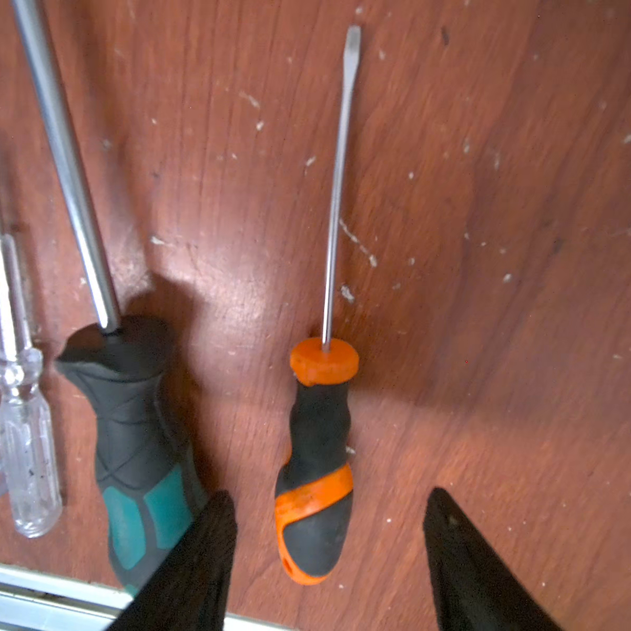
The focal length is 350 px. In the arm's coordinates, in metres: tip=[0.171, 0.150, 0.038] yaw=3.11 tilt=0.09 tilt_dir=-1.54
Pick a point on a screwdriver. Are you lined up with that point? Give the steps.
Screwdriver: pixel (313, 480)
Going straight down, the gripper lands at: (339, 476)
Offset right in the image ≈ -0.007 m
Offset up in the image ≈ 0.000 m
Image right, in the arm's axes = (cos(yaw), sin(yaw)) = (cos(3.11), sin(3.11)) = (-1.000, 0.032)
Image up, in the arm's axes = (-sin(yaw), cos(yaw)) = (-0.032, -1.000)
Move = offset right · image right + offset up · image up = -0.007 · (-1.000, 0.032) + 0.000 · (-0.032, -1.000) = (0.007, 0.000) m
New position = tip + move = (0.171, 0.150) + (0.007, 0.000) = (0.178, 0.150) m
Length of the move = √(0.007² + 0.000²) = 0.007 m
Lined up (within 0.02 m)? 0.007 < 0.02, so yes
